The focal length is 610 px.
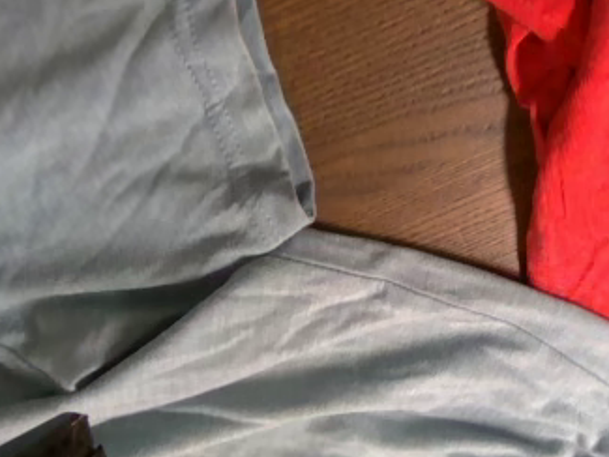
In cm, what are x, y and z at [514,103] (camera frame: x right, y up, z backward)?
(7.5, 4.5, -21.0)

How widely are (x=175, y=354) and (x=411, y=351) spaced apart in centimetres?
9.4

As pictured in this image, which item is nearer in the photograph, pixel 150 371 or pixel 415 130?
pixel 415 130

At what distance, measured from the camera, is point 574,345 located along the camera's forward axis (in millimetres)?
245

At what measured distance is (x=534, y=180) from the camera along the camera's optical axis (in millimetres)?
222

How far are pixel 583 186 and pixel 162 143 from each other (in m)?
0.150

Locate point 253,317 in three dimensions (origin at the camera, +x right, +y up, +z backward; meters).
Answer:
(-0.019, -0.034, -0.240)

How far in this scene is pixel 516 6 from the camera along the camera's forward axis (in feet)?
0.597

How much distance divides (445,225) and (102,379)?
5.77 inches

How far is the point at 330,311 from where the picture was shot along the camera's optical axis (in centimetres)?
24.0

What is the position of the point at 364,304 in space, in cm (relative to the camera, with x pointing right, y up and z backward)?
(2.4, -3.0, -24.0)

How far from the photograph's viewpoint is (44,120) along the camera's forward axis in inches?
8.32

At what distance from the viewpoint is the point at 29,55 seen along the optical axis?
8.03 inches

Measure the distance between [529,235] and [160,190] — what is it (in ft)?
0.446

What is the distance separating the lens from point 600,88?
18.7 cm

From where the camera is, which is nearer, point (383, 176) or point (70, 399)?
point (383, 176)

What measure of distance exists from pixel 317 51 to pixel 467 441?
181mm

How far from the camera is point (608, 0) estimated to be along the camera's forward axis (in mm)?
173

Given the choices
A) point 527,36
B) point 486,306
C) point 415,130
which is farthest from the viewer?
point 486,306

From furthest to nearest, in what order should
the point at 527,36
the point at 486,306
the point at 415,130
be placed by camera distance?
the point at 486,306 > the point at 415,130 > the point at 527,36

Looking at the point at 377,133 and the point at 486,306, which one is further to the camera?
the point at 486,306

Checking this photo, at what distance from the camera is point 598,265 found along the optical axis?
0.229 metres

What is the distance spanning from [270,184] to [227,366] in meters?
0.077
